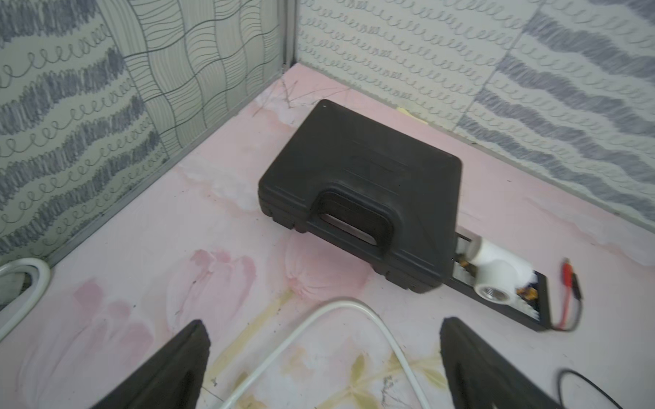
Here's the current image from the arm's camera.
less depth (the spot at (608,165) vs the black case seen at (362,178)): The black case seen at (362,178)
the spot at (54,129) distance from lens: 24.5 cm
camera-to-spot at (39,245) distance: 28.6 cm
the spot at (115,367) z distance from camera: 22.7 cm
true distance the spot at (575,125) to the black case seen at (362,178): 39.4 cm
